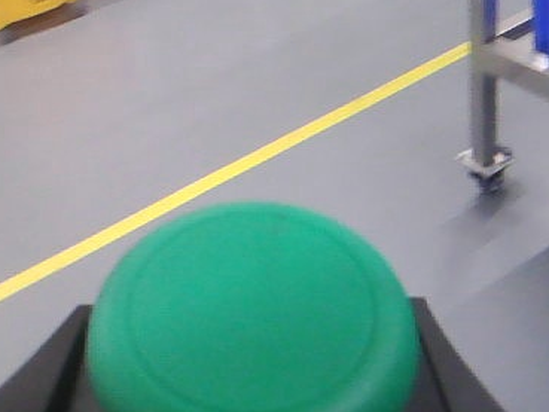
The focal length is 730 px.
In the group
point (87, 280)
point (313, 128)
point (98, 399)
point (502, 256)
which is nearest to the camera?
point (98, 399)

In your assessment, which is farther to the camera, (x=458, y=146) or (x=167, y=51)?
(x=167, y=51)

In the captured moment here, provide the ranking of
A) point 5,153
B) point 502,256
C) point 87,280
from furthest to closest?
point 5,153 → point 87,280 → point 502,256

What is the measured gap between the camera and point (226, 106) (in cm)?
214.5

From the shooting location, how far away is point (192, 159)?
1.967 m

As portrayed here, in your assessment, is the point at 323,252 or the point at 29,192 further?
the point at 29,192

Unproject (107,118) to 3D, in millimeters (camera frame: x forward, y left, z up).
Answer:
(2226, 513, 270)

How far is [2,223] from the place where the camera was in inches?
75.10

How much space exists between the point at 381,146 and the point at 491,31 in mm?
542

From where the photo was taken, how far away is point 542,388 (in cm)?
126.5

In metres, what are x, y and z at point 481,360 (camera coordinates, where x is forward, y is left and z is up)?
(1.326, -0.362, -0.271)

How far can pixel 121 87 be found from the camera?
2.363 meters

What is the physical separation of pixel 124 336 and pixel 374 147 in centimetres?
179.7

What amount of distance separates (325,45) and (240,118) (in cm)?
43.6

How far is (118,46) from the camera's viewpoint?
259.8cm

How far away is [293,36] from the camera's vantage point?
7.878 feet

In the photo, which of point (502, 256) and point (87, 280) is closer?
point (502, 256)

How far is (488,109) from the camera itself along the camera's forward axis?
4.809ft

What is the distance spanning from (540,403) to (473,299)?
0.799ft

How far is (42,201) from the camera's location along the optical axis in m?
1.951

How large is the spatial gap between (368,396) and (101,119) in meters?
2.228

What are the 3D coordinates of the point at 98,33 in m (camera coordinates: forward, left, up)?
(2.724, 0.664, 0.653)

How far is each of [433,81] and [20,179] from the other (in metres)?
1.192
